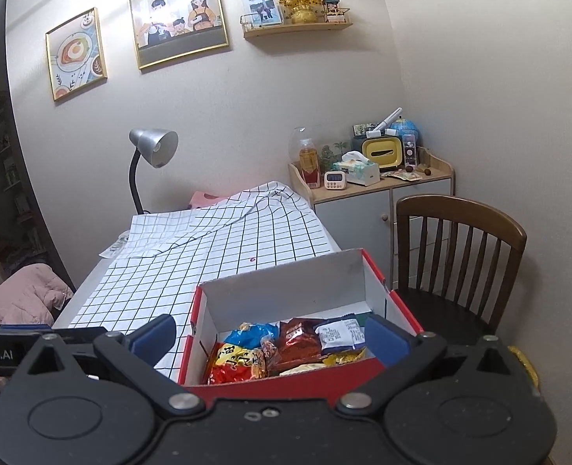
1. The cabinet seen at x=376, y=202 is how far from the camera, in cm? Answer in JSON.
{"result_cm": 99.7}
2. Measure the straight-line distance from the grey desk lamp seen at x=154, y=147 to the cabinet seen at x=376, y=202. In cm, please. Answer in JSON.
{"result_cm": 77.0}
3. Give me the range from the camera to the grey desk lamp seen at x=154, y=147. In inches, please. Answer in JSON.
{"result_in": 33.4}
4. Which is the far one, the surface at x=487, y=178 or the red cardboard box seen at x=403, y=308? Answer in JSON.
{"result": "surface at x=487, y=178"}
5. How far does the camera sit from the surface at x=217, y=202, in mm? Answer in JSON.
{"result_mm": 1196}
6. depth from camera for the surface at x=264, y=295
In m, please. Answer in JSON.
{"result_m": 0.477}
